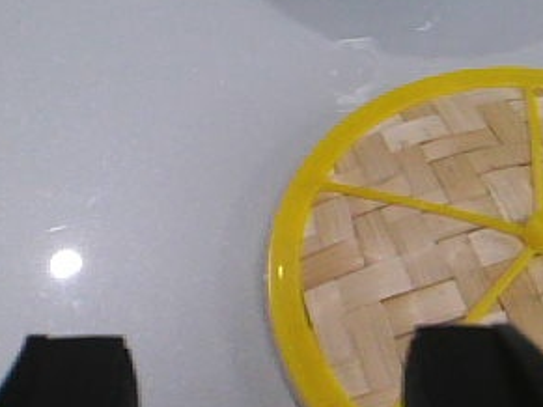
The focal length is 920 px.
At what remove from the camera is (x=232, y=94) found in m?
0.469

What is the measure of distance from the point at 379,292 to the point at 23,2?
273 mm

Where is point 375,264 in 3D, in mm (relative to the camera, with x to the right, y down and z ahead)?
(43, 25, 381)

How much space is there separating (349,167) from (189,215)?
0.079 m

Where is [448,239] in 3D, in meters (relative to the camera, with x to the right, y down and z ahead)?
(0.072, 0.015, 0.379)

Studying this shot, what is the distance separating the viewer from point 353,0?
19.79 inches

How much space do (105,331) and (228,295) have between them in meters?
0.055

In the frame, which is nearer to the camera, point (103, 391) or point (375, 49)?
point (103, 391)

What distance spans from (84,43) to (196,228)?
0.135m

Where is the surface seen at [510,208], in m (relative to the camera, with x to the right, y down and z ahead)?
(0.098, 0.002, 0.382)

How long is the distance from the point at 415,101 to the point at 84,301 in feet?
0.584

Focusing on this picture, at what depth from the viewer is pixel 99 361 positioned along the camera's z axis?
0.345 feet

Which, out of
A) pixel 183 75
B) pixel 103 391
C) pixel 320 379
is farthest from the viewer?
pixel 183 75

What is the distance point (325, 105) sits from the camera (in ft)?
1.522

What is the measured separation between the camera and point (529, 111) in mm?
424

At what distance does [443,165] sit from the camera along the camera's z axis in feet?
1.322

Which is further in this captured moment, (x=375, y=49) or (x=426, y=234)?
(x=375, y=49)

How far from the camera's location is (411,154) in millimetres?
411

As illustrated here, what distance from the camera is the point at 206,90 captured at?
1.547 feet

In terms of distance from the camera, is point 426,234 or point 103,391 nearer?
point 103,391

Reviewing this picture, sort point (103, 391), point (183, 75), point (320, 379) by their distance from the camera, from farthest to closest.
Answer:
point (183, 75) > point (320, 379) > point (103, 391)

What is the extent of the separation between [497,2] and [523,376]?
429mm

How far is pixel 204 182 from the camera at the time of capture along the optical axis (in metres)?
0.441
